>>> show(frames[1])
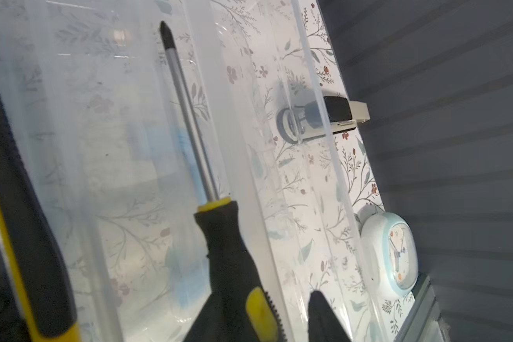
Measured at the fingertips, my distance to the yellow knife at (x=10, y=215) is 0.093 m.
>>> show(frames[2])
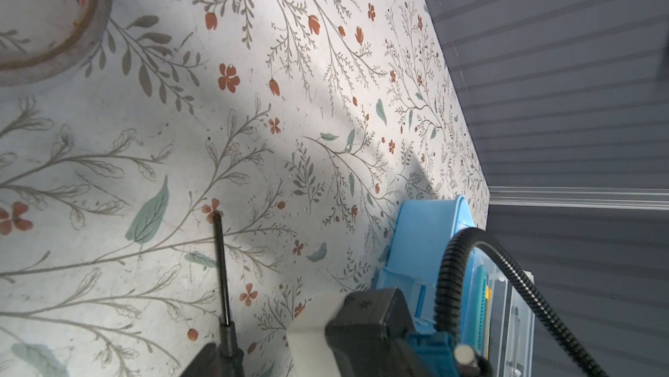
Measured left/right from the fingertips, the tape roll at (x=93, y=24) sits 0.079 m to the left.
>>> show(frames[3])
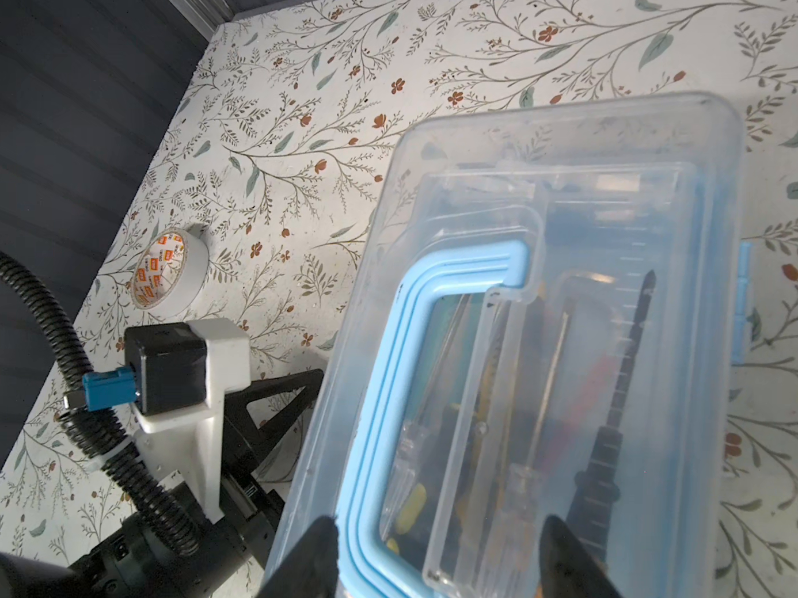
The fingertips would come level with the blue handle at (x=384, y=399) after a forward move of 0.059 m.
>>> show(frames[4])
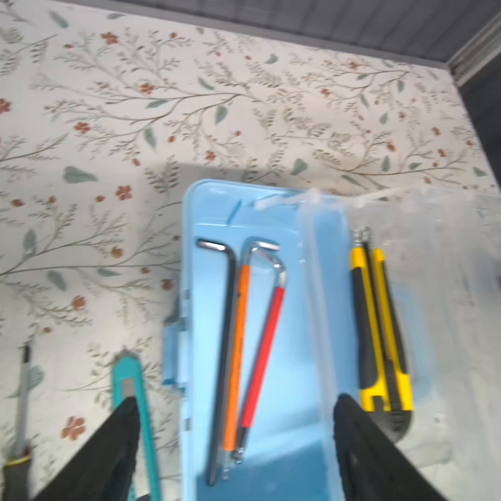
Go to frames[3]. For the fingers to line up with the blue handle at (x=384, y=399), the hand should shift 0.019 m to the left.
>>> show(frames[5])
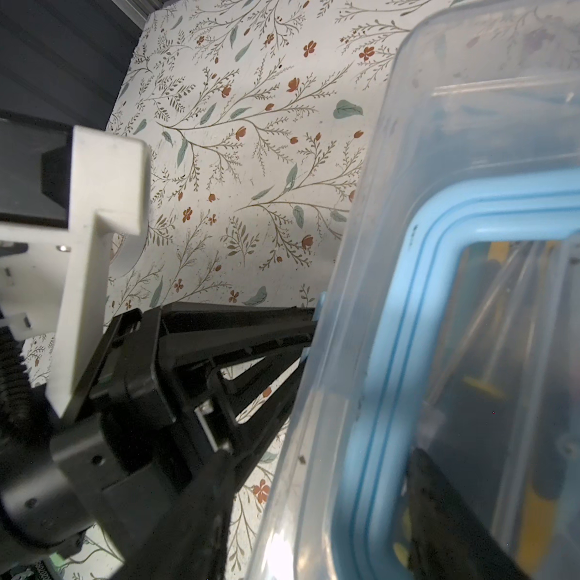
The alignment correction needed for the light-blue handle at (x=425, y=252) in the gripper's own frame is 0.030 m to the right and 0.054 m up.
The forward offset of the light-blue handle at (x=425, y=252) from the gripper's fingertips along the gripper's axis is 0.021 m.
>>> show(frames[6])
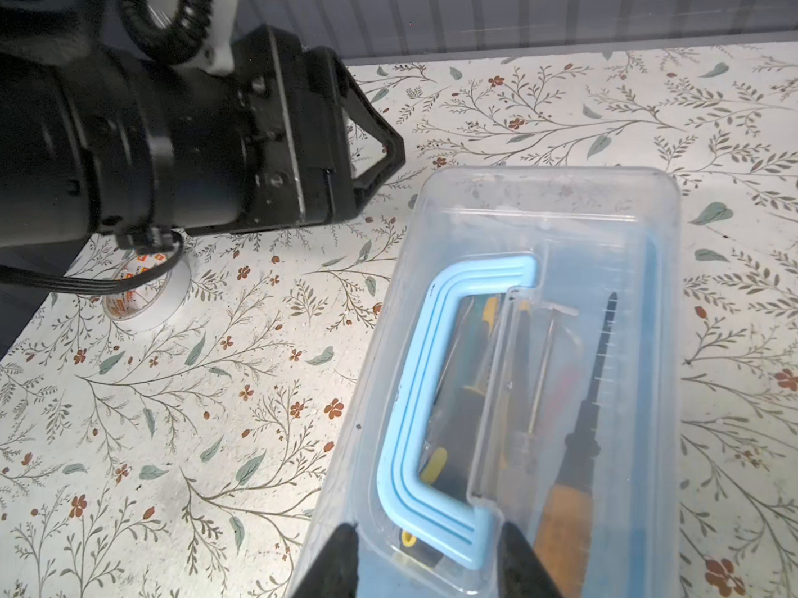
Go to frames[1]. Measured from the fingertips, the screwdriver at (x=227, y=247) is 0.024 m away.
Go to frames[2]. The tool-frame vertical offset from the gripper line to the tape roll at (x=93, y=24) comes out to 0.094 m up.
